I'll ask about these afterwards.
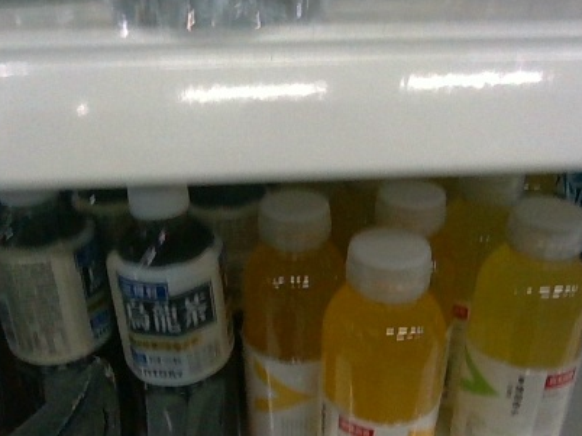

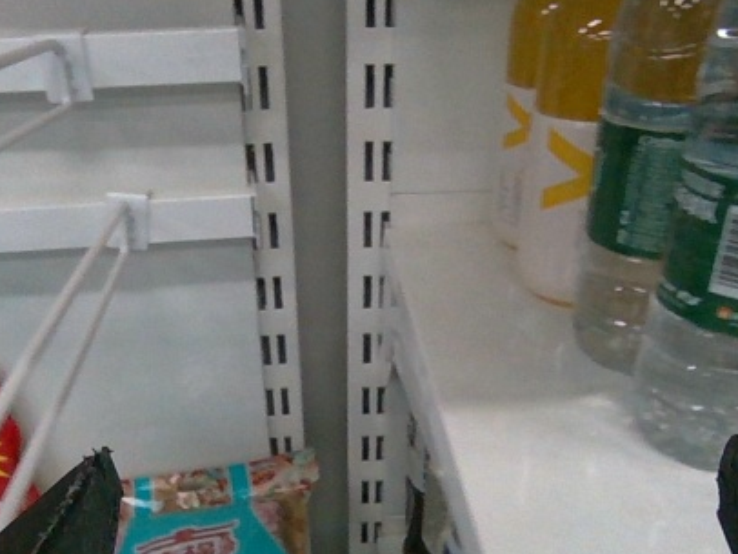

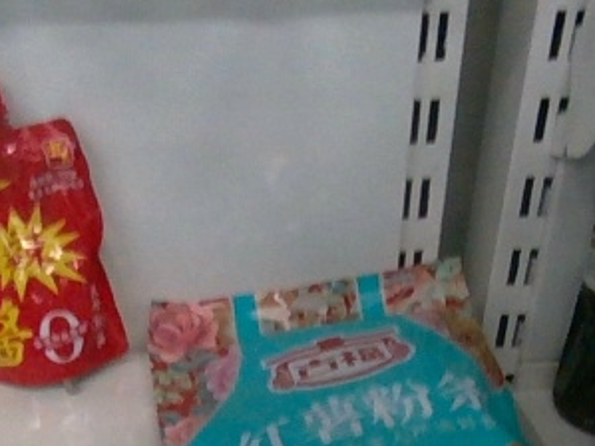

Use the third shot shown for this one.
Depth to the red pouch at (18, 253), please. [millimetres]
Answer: 442 mm
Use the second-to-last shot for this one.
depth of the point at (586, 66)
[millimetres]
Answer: 354 mm
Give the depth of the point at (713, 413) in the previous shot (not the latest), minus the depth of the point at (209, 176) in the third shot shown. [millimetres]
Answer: -193 mm
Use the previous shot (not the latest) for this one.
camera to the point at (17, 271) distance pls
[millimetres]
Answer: 477 mm
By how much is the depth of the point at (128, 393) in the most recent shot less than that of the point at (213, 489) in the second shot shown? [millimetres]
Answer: 100 mm
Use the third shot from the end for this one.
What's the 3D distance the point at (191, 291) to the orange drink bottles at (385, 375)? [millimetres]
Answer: 107 mm
